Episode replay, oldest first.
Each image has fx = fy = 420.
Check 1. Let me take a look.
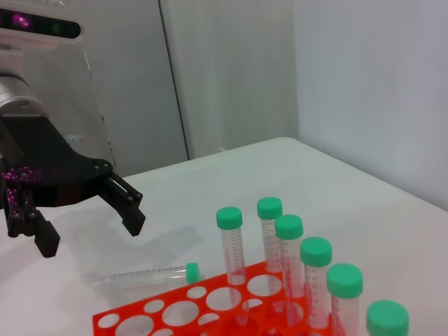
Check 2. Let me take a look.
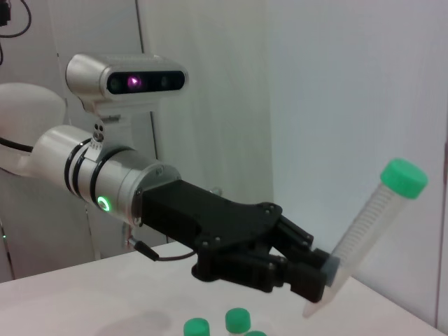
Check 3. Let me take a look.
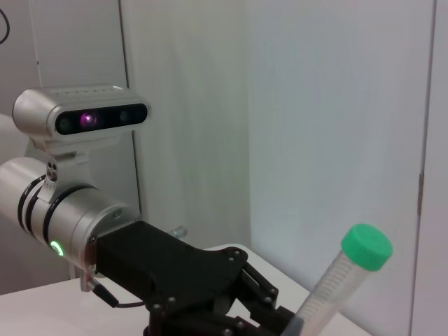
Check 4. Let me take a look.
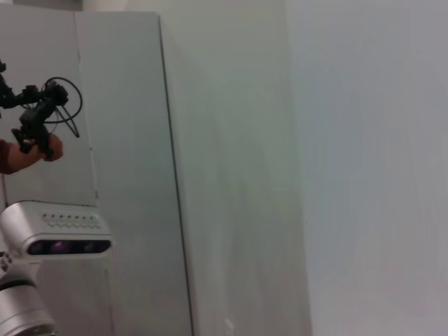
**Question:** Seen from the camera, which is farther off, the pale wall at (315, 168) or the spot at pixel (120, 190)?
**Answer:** Given the pale wall at (315, 168) and the spot at pixel (120, 190), the farther one from the lens is the spot at pixel (120, 190).

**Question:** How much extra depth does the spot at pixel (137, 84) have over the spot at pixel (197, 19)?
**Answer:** The depth of the spot at pixel (137, 84) minus the depth of the spot at pixel (197, 19) comes out to 40.0 centimetres.

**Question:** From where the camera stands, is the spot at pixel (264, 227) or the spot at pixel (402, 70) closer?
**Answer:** The nearer to the camera, of the spot at pixel (264, 227) and the spot at pixel (402, 70), is the spot at pixel (402, 70).

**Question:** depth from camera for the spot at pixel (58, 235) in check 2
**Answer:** The estimated depth of the spot at pixel (58, 235) in check 2 from the camera is 222.1 centimetres.

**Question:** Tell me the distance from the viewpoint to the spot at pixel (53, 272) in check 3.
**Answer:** The estimated depth of the spot at pixel (53, 272) in check 3 from the camera is 222.5 centimetres.

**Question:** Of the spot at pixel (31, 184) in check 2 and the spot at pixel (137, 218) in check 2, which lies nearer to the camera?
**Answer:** The nearer to the camera, of the spot at pixel (31, 184) in check 2 and the spot at pixel (137, 218) in check 2, is the spot at pixel (137, 218) in check 2.

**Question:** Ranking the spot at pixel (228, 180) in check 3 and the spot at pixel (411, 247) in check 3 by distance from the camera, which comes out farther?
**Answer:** When the spot at pixel (228, 180) in check 3 and the spot at pixel (411, 247) in check 3 are compared by camera distance, the farther is the spot at pixel (228, 180) in check 3.

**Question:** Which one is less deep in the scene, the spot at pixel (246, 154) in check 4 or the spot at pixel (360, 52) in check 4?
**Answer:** From the camera's viewpoint, the closer of the spot at pixel (246, 154) in check 4 and the spot at pixel (360, 52) in check 4 is the spot at pixel (360, 52) in check 4.

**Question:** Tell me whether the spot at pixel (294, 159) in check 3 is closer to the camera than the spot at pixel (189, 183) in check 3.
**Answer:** Yes.

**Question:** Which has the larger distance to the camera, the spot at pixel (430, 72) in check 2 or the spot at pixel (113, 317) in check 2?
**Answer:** Of the two, the spot at pixel (430, 72) in check 2 and the spot at pixel (113, 317) in check 2, the farther is the spot at pixel (113, 317) in check 2.

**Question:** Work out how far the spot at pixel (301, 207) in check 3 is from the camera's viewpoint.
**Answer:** In camera coordinates, the spot at pixel (301, 207) in check 3 has a depth of 69.3 centimetres.

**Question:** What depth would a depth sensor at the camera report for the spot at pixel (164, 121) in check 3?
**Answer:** The range from the camera to the spot at pixel (164, 121) in check 3 is 174.7 centimetres.

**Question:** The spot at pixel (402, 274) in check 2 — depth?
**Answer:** The camera is separated from the spot at pixel (402, 274) in check 2 by 58.1 centimetres.

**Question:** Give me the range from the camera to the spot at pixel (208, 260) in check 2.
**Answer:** Along the camera's viewing axis, the spot at pixel (208, 260) in check 2 is 24.0 centimetres out.

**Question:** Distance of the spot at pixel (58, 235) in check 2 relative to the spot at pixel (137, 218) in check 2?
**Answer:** Going straight from the spot at pixel (137, 218) in check 2 to the spot at pixel (58, 235) in check 2 covers 211.7 centimetres.

